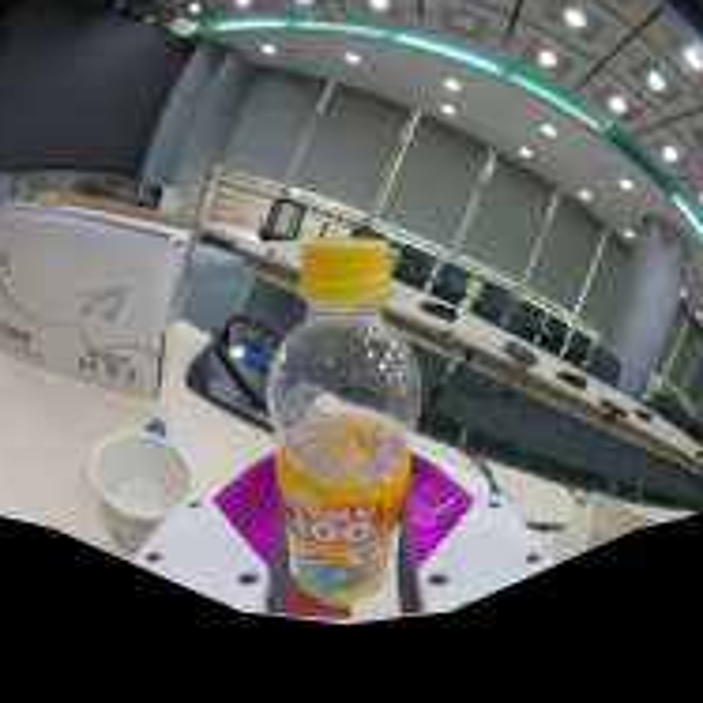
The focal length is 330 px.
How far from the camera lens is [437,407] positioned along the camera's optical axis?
2.100 meters

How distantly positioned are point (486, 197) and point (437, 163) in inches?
37.39

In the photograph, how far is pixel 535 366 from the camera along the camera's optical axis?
1531 mm

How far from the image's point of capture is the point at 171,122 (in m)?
2.933

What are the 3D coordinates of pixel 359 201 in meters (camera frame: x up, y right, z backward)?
(2.241, 0.119, -4.560)

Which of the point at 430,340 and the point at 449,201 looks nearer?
the point at 430,340

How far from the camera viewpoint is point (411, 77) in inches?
112.36

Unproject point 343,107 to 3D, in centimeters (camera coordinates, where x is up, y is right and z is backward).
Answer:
(368.1, -10.0, -397.0)

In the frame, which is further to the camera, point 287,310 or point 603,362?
point 603,362

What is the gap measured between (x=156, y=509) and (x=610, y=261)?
713.3cm

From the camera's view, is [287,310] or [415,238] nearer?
[287,310]

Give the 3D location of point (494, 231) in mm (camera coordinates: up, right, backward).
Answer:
(1892, 2311, -4674)

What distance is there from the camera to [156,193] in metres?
3.067

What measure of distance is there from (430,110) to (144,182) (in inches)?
162.07

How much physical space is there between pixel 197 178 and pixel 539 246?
5580 millimetres

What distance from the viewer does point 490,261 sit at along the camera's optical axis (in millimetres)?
4860

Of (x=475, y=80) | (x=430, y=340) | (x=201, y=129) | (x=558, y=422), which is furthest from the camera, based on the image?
(x=201, y=129)

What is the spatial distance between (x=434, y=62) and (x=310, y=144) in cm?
244.2

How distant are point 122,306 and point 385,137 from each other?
5.038 metres

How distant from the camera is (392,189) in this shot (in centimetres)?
448.1

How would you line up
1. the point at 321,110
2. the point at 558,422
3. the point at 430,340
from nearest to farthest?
the point at 430,340, the point at 558,422, the point at 321,110

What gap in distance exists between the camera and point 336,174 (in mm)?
4403

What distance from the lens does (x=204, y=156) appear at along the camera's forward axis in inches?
148.87
